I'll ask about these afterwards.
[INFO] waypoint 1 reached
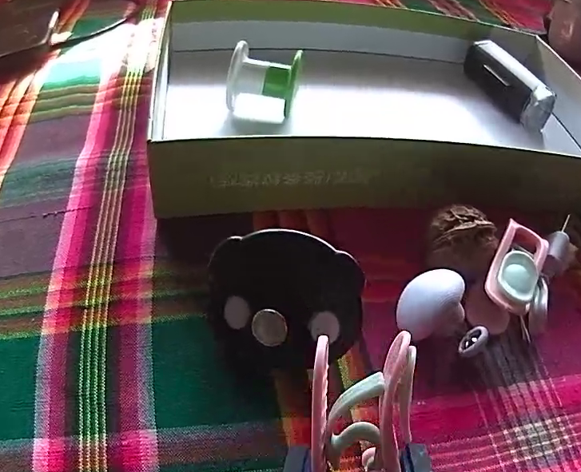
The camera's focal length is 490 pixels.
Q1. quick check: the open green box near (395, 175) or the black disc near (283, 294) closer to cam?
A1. the black disc

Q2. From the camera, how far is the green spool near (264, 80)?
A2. 21.7 centimetres

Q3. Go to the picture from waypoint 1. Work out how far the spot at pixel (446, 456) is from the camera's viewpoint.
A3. 12.9 centimetres

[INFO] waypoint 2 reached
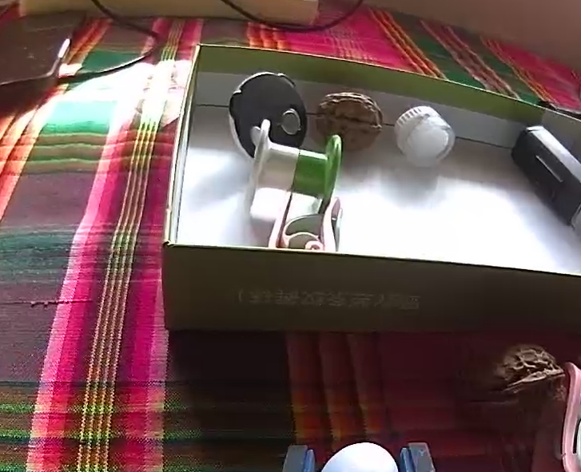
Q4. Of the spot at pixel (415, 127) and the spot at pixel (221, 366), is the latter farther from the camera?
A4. no

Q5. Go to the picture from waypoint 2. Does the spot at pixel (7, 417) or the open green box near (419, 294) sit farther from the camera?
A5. the open green box near (419, 294)

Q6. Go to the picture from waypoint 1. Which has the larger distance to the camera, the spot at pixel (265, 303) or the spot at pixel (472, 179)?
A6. the spot at pixel (472, 179)

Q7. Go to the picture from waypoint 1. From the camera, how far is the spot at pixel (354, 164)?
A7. 17.9 centimetres

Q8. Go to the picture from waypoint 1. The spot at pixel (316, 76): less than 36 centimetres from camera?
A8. yes

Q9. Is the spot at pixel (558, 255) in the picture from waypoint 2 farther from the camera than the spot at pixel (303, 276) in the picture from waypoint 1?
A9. yes

